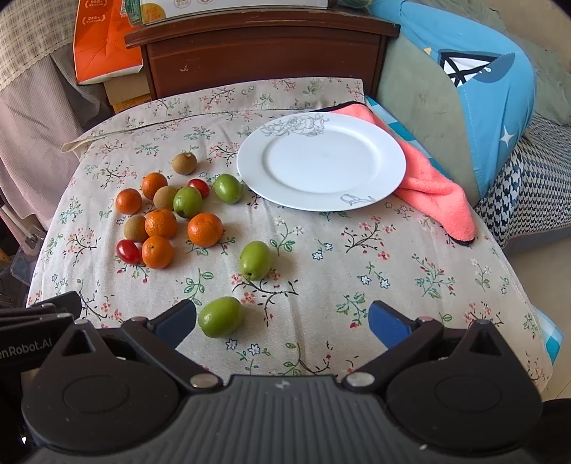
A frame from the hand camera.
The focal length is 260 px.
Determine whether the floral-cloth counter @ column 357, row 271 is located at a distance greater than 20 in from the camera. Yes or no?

no

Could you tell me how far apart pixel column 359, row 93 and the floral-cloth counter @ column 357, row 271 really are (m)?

approx. 0.388 m

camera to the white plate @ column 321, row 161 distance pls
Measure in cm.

approx. 31.1 cm

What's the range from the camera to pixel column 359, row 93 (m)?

approx. 0.445 m

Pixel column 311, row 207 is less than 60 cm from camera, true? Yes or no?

yes

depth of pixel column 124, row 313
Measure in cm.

approx. 20.2 cm

